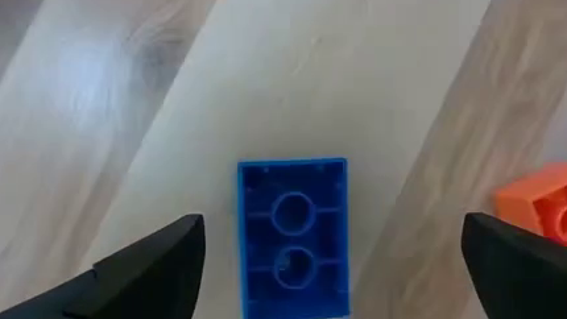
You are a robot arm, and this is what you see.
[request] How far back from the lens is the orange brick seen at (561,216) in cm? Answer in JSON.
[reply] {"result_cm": 14.5}
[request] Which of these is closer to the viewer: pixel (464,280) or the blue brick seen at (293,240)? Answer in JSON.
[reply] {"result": "blue brick seen at (293,240)"}
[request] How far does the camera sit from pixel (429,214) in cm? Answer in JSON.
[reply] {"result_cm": 16.0}
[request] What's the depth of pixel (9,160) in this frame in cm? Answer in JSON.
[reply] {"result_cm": 12.9}
